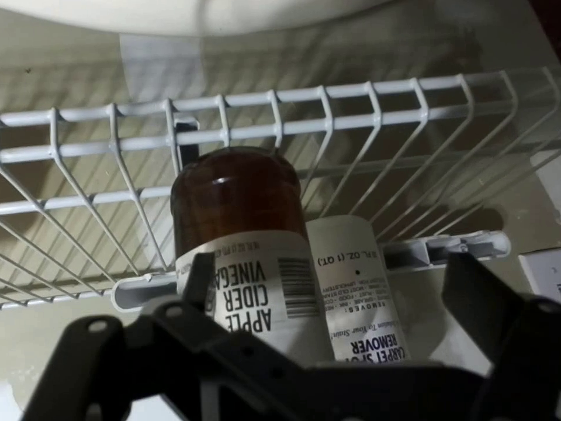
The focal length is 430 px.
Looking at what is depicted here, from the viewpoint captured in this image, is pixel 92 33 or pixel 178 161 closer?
pixel 178 161

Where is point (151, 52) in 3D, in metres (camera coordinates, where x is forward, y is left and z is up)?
(0.592, 0.181, 0.222)

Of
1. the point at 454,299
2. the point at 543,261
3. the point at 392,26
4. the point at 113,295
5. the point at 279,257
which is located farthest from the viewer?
the point at 392,26

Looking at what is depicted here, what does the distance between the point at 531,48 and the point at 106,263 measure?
711 mm

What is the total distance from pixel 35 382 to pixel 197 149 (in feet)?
1.182

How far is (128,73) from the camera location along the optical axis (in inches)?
22.72

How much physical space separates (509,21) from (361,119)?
0.651 metres

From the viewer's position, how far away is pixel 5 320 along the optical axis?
439 millimetres

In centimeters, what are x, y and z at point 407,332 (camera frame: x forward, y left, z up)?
(50.9, -14.6, -14.3)

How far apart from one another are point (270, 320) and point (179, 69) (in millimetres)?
499

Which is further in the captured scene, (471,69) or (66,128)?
(471,69)

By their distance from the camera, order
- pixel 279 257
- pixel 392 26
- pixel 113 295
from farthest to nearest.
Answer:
pixel 392 26
pixel 113 295
pixel 279 257

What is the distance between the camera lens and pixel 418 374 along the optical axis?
0.310 ft

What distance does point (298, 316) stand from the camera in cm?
18.4

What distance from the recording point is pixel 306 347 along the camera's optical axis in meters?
0.181

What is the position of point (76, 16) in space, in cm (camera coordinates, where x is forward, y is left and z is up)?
(31.2, 15.2, 14.5)

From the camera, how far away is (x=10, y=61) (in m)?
0.554

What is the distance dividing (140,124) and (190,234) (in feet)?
1.311

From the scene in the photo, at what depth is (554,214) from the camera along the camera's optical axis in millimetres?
599

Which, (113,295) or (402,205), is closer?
(113,295)

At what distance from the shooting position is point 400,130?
629mm

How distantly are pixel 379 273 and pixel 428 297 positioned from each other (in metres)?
0.240

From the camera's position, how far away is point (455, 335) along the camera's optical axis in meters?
0.516
